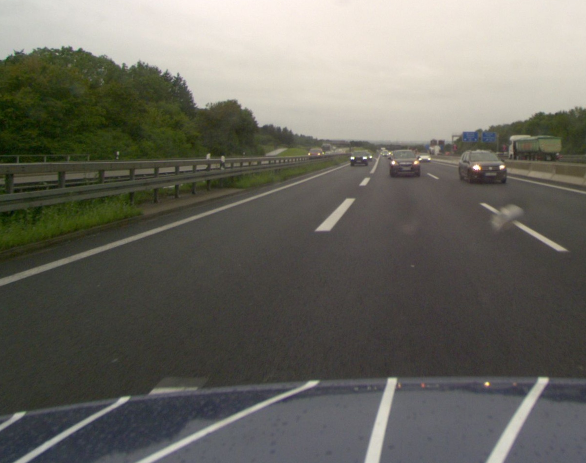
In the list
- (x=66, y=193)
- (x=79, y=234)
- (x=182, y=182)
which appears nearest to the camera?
(x=79, y=234)

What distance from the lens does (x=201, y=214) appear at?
44.6 ft

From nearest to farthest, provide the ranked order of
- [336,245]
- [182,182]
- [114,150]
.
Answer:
[336,245]
[182,182]
[114,150]

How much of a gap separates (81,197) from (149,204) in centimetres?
412

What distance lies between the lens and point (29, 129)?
1504 inches

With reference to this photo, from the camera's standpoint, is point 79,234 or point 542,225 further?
point 79,234

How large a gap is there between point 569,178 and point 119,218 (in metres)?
16.3

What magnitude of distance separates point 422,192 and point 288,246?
10120mm

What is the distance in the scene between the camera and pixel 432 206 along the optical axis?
41.1ft

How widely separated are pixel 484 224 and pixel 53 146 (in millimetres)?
37492

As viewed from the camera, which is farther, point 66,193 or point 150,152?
point 150,152

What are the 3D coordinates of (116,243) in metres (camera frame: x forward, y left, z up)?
(9.98, 3.30, -0.13)

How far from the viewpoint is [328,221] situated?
10815mm

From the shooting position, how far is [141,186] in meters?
13.4

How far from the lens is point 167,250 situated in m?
8.96

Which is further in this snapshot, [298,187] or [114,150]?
[114,150]

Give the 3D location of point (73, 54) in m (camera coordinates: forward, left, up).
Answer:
(84.00, 36.85, 31.23)

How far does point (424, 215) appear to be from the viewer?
10901 millimetres

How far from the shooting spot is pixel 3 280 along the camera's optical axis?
760cm

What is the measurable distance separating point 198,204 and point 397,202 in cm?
641

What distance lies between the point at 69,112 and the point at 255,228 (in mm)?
36403

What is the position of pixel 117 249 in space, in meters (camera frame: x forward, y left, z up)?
(9.31, 3.05, -0.25)

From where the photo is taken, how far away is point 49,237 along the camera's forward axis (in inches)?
383
